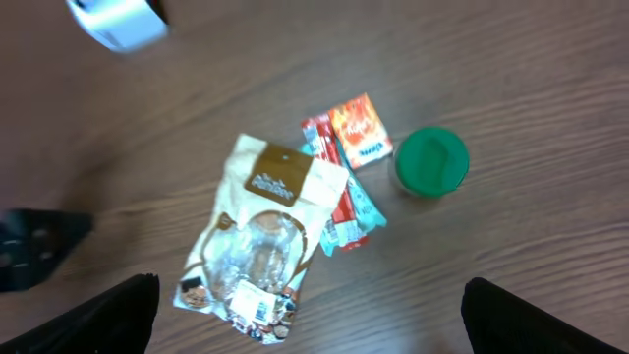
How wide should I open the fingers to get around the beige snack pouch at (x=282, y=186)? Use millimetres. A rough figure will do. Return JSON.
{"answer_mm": 139}
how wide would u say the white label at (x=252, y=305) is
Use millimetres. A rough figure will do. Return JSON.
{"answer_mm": 49}
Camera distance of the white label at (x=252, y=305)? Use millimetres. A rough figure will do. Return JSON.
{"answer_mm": 373}
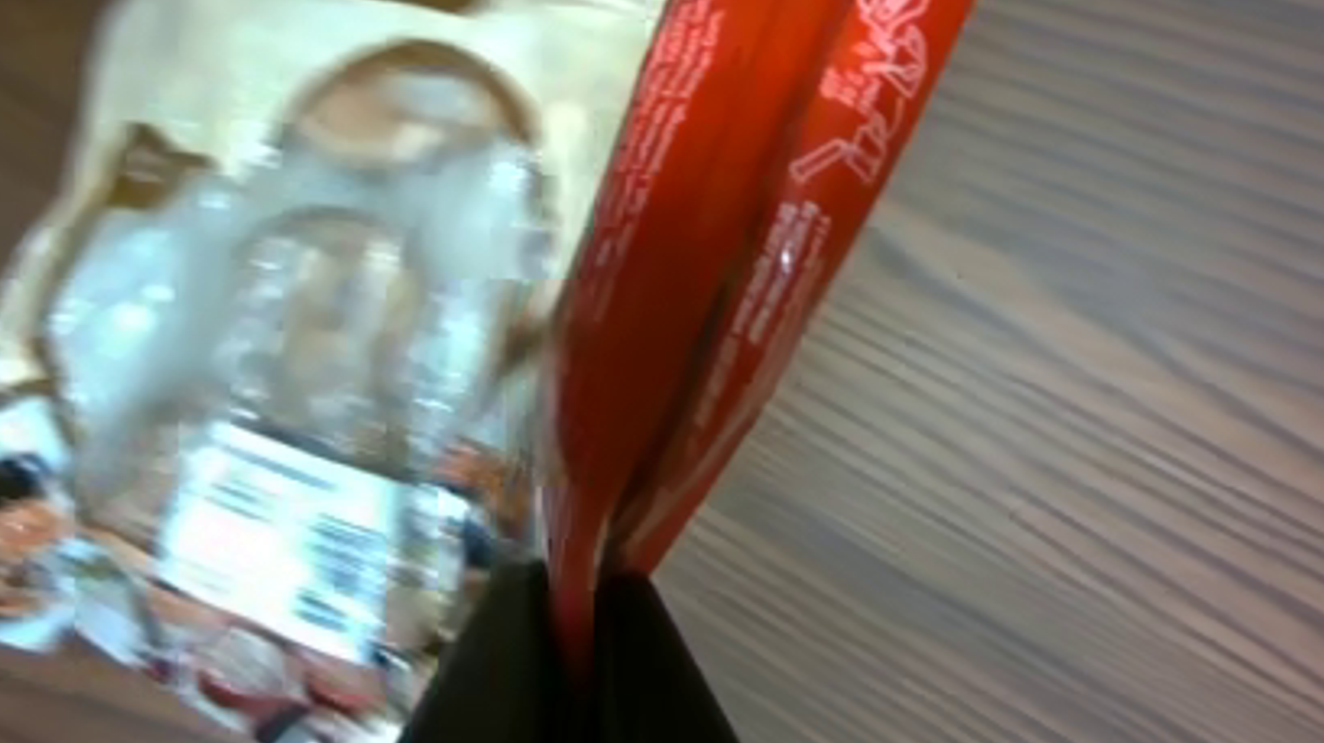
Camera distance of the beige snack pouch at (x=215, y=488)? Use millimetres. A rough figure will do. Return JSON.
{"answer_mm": 224}
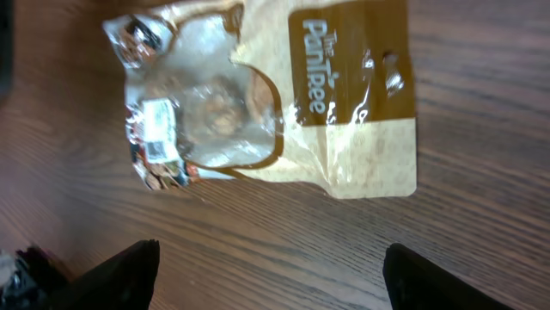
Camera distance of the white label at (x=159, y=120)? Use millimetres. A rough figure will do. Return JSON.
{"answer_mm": 219}
